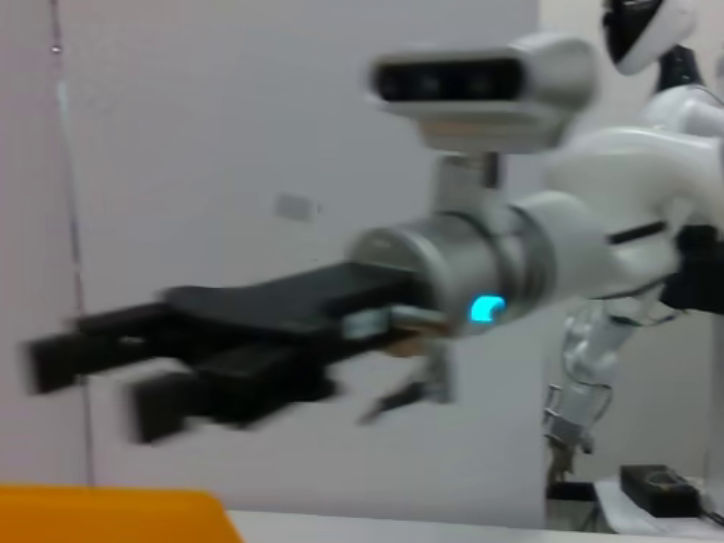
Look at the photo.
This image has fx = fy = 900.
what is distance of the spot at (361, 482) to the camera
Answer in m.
approx. 0.763 m
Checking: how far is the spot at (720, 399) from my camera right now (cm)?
approx. 199.4 cm
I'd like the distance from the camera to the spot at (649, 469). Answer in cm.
approx. 212.9 cm
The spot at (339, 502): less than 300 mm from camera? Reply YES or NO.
NO
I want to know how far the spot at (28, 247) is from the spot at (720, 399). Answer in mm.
approx. 1675 mm
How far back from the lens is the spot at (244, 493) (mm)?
approx. 776 mm
